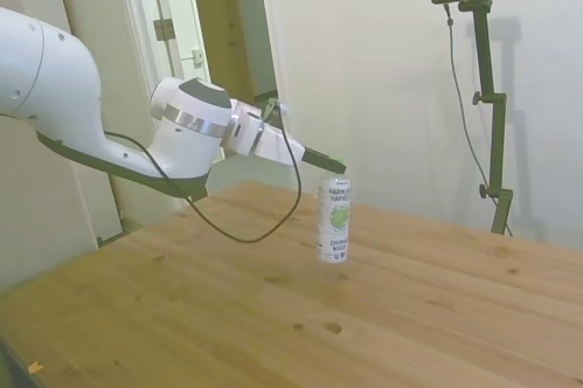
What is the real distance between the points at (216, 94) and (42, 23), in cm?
25.0
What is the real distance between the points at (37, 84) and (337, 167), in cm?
50.3
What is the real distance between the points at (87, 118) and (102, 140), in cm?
4.4
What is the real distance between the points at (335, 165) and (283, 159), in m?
0.135
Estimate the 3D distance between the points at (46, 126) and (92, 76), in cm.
7.7
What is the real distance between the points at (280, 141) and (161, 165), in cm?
18.4
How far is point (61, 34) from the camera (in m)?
0.510
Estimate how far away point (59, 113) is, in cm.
51.5
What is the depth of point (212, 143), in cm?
69.5
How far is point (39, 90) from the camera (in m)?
0.484
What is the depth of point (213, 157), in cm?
71.2
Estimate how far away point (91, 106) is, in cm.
54.0
